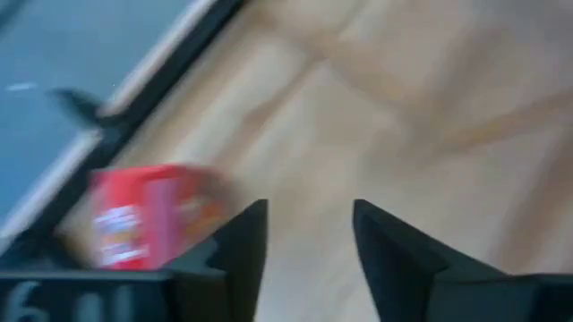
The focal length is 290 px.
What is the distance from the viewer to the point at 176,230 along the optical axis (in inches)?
5.82

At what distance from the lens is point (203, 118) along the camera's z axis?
0.27 meters

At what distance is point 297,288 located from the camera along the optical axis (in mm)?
253

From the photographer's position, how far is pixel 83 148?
0.26 m

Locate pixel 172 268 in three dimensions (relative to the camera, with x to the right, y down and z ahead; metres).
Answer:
(-0.023, 0.021, 0.057)

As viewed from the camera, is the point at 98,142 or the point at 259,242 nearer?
the point at 259,242

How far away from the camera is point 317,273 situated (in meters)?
0.25

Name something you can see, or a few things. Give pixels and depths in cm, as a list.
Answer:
- small red cereal box [147,227]: 14.2 cm

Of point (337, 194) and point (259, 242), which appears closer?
point (259, 242)

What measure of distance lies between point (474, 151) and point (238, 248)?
268 millimetres

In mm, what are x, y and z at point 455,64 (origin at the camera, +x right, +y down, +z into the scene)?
(159, -94, 274)

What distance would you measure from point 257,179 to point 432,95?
0.18 meters

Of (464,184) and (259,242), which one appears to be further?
(464,184)

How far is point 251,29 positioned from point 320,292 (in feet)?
0.84

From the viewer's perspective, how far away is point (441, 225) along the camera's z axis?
25.5 centimetres

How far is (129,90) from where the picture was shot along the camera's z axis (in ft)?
0.90

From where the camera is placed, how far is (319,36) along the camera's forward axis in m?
0.28

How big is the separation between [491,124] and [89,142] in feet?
1.22
